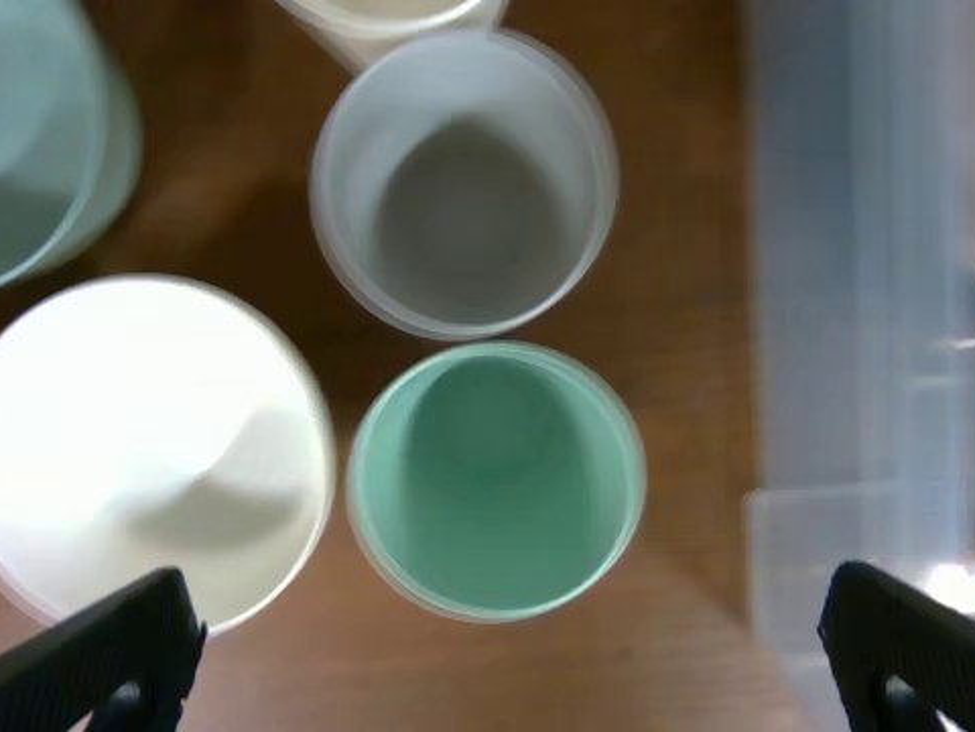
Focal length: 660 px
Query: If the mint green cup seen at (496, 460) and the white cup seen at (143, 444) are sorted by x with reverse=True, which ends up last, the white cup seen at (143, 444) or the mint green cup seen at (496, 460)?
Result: The white cup.
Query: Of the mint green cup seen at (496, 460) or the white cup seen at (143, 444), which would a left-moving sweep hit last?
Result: The white cup.
